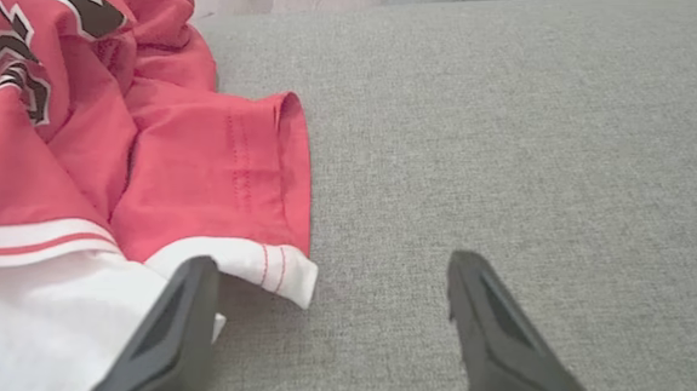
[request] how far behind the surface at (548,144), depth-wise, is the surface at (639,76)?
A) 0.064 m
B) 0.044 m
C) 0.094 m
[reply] B
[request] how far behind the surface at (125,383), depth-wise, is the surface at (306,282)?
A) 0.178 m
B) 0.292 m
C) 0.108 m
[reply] C
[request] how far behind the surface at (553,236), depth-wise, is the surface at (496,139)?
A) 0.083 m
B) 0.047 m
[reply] B
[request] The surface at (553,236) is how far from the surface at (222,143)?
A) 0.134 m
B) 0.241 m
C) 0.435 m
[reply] A
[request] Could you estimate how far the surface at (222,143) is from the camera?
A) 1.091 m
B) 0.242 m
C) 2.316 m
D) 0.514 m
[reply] B
